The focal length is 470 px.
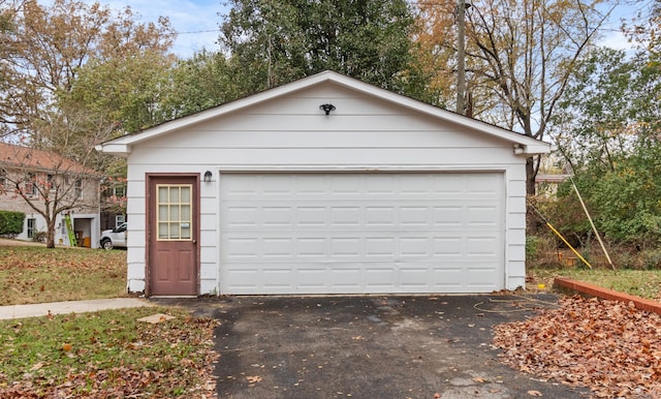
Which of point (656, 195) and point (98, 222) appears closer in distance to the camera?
point (656, 195)

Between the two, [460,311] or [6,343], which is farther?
[460,311]

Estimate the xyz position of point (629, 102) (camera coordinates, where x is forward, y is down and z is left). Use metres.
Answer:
(15.85, -3.26, -10.09)

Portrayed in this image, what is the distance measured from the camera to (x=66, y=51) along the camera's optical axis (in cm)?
2606

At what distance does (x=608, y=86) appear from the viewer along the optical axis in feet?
54.0

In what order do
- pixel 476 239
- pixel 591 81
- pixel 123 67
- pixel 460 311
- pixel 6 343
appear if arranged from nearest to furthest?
pixel 6 343
pixel 460 311
pixel 476 239
pixel 591 81
pixel 123 67

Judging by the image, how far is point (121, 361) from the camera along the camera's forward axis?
461 centimetres

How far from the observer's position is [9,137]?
18.6 m

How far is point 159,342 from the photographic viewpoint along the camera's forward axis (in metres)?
5.27

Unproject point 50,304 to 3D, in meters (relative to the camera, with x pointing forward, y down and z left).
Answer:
(7.30, 1.63, 4.36)

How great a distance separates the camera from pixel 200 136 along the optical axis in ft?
26.1

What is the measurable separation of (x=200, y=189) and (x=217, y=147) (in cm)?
77

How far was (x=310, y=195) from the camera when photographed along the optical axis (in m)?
8.18

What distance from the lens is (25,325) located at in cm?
593

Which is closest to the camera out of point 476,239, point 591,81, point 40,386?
point 40,386

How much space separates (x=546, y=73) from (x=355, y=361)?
18.0 metres

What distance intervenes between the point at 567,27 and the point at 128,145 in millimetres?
17942

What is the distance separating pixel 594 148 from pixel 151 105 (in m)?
19.6

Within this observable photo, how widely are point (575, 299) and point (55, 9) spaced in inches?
1142

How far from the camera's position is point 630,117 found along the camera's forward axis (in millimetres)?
15672

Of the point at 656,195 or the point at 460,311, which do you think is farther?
the point at 656,195

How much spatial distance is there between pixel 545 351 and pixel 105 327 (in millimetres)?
5151

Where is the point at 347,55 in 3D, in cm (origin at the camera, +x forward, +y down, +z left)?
(1661, -509, -60)
